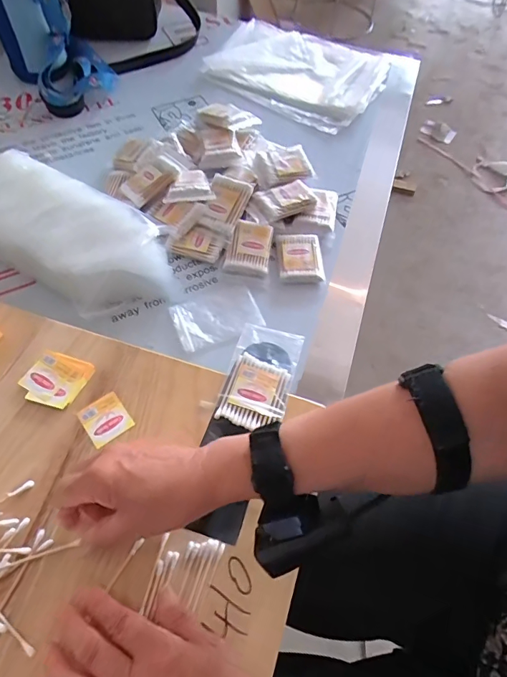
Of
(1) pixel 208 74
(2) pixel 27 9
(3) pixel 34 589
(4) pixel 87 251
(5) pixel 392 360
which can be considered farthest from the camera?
(5) pixel 392 360

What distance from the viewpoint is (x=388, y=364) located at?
42.86 inches

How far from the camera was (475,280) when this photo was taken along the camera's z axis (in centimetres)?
124.1

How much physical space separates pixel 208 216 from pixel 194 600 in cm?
43.9

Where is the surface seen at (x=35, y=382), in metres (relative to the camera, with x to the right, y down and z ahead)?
(-0.210, 0.042, 0.419)

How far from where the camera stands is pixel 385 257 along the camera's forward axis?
124.1 centimetres

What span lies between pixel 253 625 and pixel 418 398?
217 millimetres

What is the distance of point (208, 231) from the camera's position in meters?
0.584

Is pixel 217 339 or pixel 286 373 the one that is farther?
pixel 217 339

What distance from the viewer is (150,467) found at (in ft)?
1.028

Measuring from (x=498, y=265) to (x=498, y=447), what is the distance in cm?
119.1

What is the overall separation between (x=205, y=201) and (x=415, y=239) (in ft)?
2.994

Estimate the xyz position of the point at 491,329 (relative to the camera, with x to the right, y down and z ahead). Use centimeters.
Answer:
(60.6, -2.3, 110.6)

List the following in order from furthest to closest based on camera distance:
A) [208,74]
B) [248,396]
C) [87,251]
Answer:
[208,74]
[87,251]
[248,396]

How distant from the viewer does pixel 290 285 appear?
568mm

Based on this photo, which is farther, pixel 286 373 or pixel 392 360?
pixel 392 360

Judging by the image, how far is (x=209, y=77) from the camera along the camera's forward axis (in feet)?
2.551

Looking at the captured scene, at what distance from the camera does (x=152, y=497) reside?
0.304 m

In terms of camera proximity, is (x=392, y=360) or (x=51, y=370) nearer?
(x=51, y=370)

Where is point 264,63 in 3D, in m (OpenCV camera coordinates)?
(0.021, -0.509, 0.805)

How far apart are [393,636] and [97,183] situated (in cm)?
65.5

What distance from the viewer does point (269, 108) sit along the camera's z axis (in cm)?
76.0

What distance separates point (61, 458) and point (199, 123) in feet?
1.816
